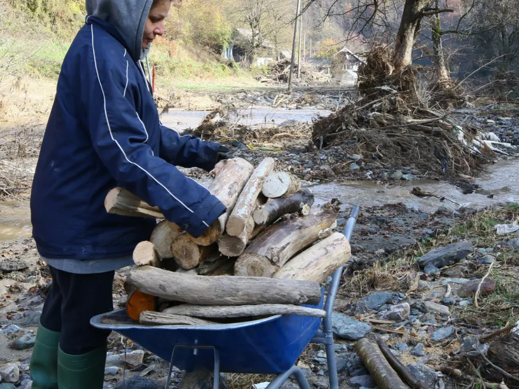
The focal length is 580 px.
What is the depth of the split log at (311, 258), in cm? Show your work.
Endpoints: (275, 278), (342, 233)
Physical span ≈ 31.0 cm
Span in pixels = √((342 − 275)² + (278 − 233)²) = 81 px
Distance from the camera = focal length × physical span / span in pixels = 580 × 31.0 / 81 = 222.0 cm
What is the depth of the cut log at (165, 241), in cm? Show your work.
Endpoints: (173, 223), (161, 259)
Physical span ≈ 12.9 cm
Span in pixels = √((173 − 161)² + (259 − 223)²) = 38 px
Distance from the camera = focal length × physical span / span in pixels = 580 × 12.9 / 38 = 196.9 cm
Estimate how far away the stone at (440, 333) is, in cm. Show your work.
Endpoints: (430, 336), (453, 331)
Physical span ≈ 13.5 cm
Span in pixels = √((453 − 430)² + (336 − 331)²) = 24 px
Distance from the camera = focal length × physical span / span in pixels = 580 × 13.5 / 24 = 326.2 cm
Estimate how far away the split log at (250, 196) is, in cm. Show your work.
Endpoints: (269, 157), (230, 235)
Physical span ≈ 30.0 cm
Span in pixels = √((269 − 230)² + (235 − 157)²) = 87 px
Distance from the camera = focal length × physical span / span in pixels = 580 × 30.0 / 87 = 200.0 cm
